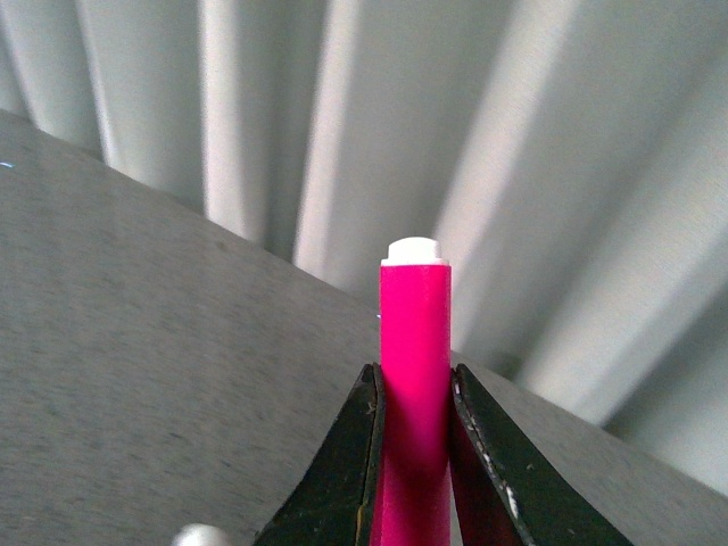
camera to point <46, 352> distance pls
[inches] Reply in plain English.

The image puts point <46, 352> at a depth of 12.9 in.

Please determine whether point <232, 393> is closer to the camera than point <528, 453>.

No

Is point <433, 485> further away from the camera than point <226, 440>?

No

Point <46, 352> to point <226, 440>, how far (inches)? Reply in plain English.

The 3D distance between point <46, 352> and point <226, 440> comes to 6.1 in.

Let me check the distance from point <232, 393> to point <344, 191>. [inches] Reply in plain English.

The distance of point <232, 393> from point <344, 191> is about 7.2 in.

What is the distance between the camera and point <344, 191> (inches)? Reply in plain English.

Point <344, 191> lies at roughly 15.1 in from the camera.

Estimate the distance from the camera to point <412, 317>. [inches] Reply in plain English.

By my estimate, point <412, 317> is 3.4 in from the camera.

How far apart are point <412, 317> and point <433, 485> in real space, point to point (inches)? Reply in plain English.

The straight-line distance between point <412, 317> and point <433, 485> is 1.3 in.

